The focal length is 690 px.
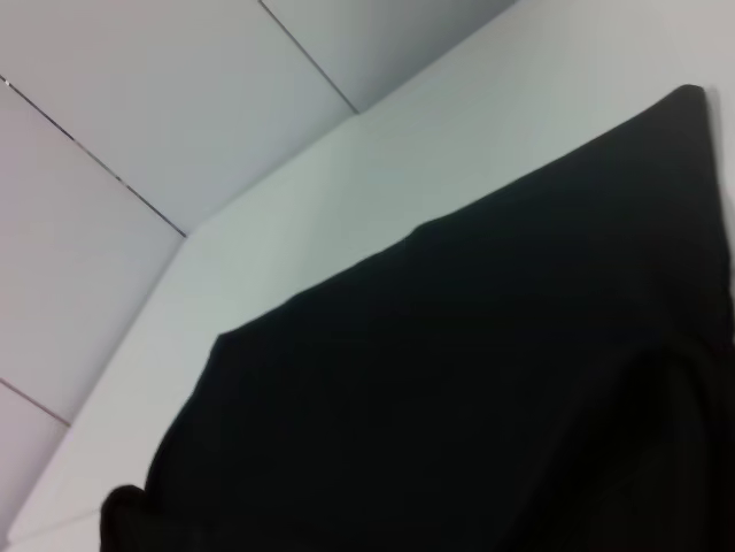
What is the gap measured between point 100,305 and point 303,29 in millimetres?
519

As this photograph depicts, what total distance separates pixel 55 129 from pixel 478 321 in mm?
910

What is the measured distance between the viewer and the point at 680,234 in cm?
38.8

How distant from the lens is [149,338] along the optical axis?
0.98m

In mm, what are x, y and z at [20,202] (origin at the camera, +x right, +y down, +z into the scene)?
(-520, -111, 1033)

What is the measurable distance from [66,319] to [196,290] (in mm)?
215

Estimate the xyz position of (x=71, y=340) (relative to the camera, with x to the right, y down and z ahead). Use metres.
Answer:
(-0.443, 0.091, 1.027)

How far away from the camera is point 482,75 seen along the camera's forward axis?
771mm

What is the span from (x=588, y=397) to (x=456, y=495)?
0.09m

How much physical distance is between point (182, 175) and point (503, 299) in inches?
32.09

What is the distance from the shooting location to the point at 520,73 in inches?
27.70

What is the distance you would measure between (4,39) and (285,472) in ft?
2.81

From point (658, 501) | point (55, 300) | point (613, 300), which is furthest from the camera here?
point (55, 300)

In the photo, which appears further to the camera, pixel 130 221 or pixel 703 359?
pixel 130 221

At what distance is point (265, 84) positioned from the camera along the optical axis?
3.279ft

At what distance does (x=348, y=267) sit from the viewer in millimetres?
671

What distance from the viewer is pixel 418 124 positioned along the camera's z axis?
806mm

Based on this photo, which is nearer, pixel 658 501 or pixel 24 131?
pixel 658 501

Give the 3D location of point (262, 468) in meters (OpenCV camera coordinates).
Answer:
(-0.085, 0.144, 0.531)

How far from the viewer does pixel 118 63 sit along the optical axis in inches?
40.05

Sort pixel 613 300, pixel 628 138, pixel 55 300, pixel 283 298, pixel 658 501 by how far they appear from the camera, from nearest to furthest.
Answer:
pixel 658 501 → pixel 613 300 → pixel 628 138 → pixel 283 298 → pixel 55 300

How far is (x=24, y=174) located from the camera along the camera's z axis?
105.2cm

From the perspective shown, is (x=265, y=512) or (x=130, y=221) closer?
(x=265, y=512)
